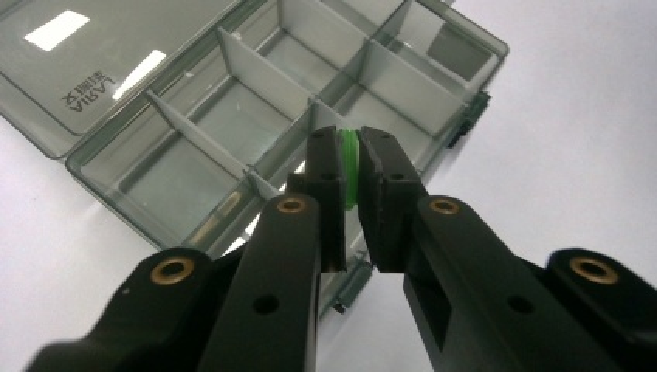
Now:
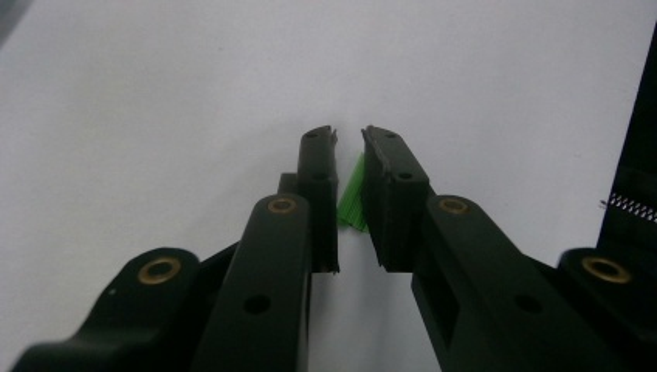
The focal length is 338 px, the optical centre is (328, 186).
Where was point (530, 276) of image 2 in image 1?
on the gripper
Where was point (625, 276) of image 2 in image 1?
on the gripper
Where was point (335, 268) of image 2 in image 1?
on the gripper
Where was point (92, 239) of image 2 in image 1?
out of view
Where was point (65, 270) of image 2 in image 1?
out of view
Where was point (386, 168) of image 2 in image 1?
on the gripper
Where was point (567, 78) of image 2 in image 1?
out of view
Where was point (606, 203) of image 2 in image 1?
out of view
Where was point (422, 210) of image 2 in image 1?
on the gripper
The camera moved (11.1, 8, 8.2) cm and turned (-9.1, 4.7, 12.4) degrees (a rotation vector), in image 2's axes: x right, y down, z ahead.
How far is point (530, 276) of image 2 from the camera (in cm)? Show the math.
Match in image 1: it moves with the camera, so can't triangulate
Estimated depth ≈ 5.8 cm
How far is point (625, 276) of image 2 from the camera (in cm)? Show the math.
Match in image 1: it moves with the camera, so can't triangulate
Estimated depth ≈ 6.0 cm
